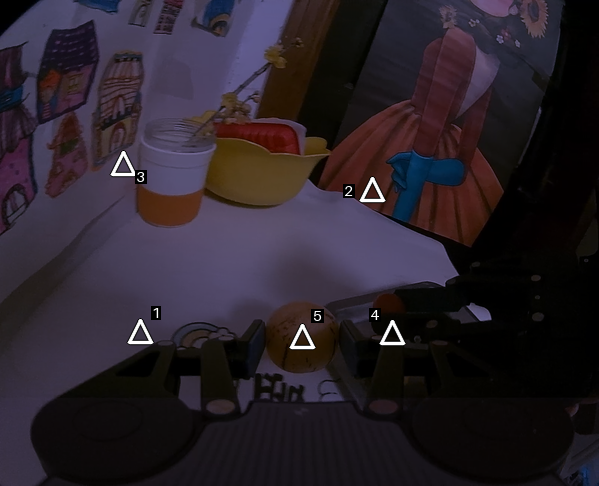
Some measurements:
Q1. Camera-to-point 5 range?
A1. 14.6 cm.

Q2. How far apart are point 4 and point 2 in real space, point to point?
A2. 66.7 cm.

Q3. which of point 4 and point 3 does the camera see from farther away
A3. Point 3.

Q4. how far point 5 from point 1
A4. 12.3 cm.

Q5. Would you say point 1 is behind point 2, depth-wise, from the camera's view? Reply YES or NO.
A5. NO.

